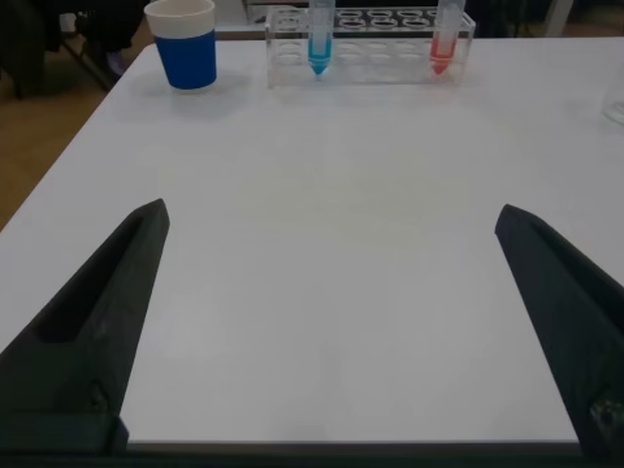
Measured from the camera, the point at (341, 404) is 225 mm away.
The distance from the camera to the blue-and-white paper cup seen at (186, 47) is 453 mm.
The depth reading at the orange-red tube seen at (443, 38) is 485 mm.
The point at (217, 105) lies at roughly 473 mm from the camera.
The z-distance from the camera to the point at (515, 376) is 239 mm.
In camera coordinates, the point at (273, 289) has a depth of 281 mm.
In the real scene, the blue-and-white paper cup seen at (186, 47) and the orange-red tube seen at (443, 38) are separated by 291 mm, point to point.
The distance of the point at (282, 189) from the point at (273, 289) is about 111 mm.
